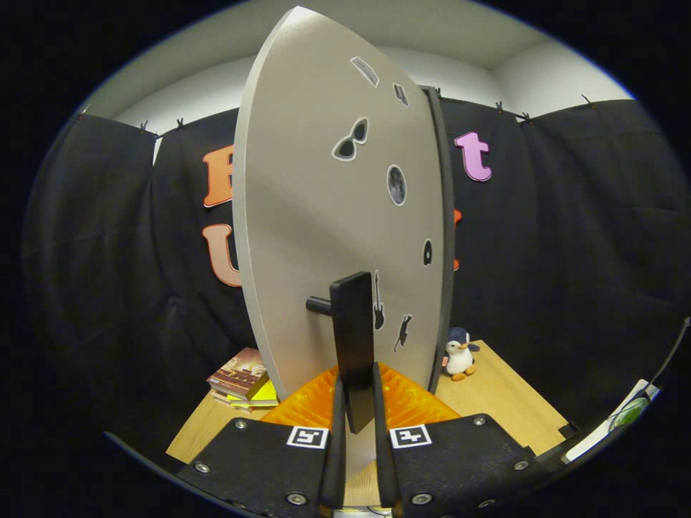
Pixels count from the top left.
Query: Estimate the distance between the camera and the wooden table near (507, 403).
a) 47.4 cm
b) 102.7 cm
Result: a
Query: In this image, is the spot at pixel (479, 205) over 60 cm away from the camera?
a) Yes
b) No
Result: a
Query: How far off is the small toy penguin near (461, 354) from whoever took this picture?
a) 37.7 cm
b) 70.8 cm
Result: b
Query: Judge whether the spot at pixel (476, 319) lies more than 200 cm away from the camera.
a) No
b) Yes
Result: a
